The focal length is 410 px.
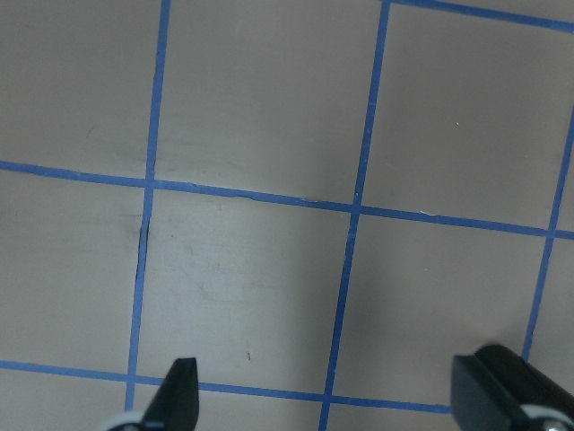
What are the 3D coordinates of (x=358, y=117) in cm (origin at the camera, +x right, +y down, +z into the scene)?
(7.7, -11.2, 47.5)

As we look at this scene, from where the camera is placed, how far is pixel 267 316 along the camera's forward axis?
1.638 ft

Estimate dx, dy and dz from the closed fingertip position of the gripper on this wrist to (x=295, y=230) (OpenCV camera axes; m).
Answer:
(-0.006, -0.040, 0.327)

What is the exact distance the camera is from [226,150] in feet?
1.554

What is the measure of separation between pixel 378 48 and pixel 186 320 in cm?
38.6

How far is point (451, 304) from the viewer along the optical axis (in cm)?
50.6

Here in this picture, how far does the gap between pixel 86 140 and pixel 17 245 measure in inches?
5.79

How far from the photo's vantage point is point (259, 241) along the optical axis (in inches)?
19.21

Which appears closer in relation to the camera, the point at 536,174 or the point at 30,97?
the point at 30,97

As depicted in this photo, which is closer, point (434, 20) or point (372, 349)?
point (434, 20)

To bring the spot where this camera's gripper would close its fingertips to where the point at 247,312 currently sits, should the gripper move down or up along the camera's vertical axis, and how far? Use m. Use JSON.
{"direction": "down", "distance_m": 0.058}

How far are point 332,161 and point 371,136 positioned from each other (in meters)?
0.054

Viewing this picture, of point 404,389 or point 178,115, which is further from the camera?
point 404,389

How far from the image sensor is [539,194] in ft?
1.618

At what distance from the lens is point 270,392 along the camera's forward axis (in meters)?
0.511

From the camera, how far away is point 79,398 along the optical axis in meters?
0.503

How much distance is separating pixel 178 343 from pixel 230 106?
0.286m

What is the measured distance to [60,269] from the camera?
483mm

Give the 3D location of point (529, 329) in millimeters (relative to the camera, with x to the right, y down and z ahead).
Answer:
(296, 143, 513)

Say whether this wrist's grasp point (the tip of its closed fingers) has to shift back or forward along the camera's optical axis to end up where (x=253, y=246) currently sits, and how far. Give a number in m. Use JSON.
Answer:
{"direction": "forward", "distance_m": 0.328}

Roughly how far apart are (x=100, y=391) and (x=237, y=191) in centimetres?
29.5

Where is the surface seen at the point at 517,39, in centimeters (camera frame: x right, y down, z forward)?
(25.7, -19.9, 47.0)

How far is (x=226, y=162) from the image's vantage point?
475 millimetres

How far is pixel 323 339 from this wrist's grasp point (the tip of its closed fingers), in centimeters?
35.8

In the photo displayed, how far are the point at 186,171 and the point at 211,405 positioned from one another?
28.7 centimetres
